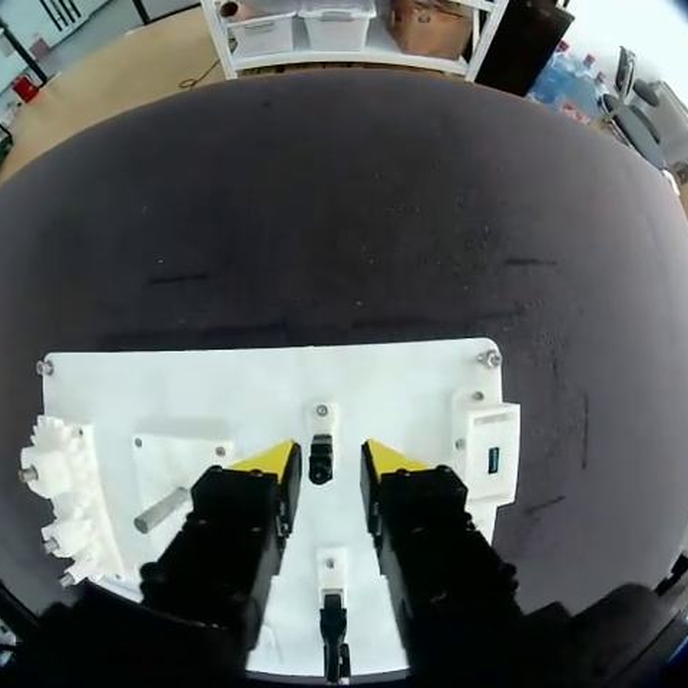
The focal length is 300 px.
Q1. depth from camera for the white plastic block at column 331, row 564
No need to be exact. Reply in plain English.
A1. Its depth is about 5 inches.

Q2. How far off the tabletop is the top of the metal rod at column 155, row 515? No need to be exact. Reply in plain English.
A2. It reaches 2 inches.

